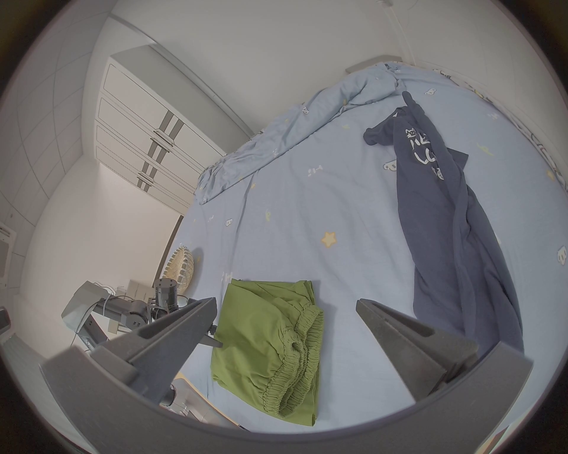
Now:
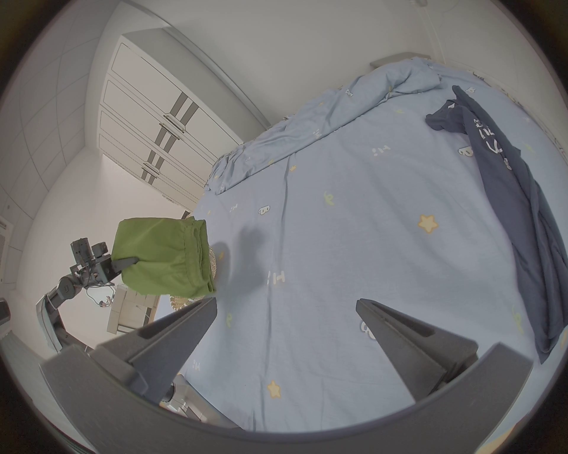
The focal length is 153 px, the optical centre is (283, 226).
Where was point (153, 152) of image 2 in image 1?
[146, 163]
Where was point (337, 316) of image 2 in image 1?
hidden
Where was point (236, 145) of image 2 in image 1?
[220, 156]
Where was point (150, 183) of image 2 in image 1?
[145, 190]
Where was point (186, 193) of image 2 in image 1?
[179, 200]
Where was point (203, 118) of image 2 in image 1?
[188, 133]
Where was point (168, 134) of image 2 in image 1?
[159, 147]
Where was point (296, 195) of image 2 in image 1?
[249, 211]
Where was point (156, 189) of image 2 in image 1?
[151, 195]
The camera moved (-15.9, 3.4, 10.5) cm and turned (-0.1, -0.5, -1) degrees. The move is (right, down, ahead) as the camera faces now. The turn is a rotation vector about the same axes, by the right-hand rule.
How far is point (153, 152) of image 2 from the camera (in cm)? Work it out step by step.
Match in image 1: (146, 163)
Lens distortion: too large to triangulate
Depth by eye ≈ 122.9 cm
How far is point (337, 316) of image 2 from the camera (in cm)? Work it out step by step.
Match in image 1: hidden, so can't triangulate
Depth by eye ≈ 23.2 cm
